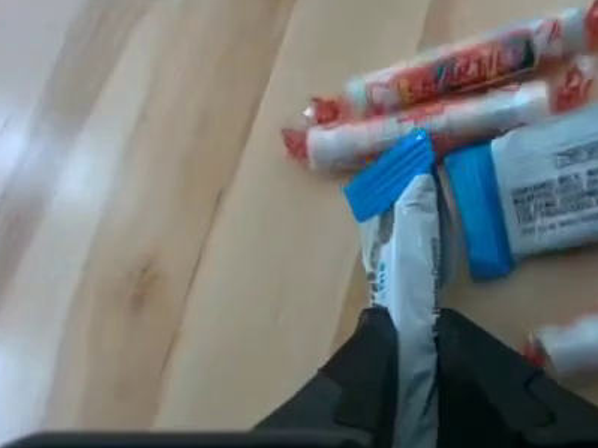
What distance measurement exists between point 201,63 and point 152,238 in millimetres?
58

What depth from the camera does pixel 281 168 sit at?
143mm

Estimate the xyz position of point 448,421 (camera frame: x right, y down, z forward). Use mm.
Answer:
(28, 37, 86)

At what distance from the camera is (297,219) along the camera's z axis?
13.7 centimetres

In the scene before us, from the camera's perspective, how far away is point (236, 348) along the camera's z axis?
5.28 inches

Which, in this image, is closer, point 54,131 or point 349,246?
point 349,246

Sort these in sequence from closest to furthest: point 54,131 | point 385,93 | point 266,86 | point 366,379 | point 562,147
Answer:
point 366,379
point 562,147
point 385,93
point 266,86
point 54,131

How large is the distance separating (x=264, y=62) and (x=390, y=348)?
10.5 cm

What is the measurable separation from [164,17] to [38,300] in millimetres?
101

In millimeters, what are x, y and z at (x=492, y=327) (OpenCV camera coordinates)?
(46, 24, 109)

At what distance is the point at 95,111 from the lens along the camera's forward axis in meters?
0.175

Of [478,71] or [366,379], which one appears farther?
[478,71]

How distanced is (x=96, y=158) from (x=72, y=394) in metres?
0.074

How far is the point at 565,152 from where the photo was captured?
0.340 feet

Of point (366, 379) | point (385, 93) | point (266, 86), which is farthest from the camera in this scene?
point (266, 86)

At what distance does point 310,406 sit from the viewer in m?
0.063

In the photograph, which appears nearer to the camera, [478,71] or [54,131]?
[478,71]

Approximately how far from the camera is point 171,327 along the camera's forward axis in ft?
0.470

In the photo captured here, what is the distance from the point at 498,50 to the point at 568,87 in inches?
0.77

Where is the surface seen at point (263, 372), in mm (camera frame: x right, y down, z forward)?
(-9, 39, 130)

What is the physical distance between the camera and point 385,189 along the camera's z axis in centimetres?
11.5

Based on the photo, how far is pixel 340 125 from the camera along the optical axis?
13.1 cm

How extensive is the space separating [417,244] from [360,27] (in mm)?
76
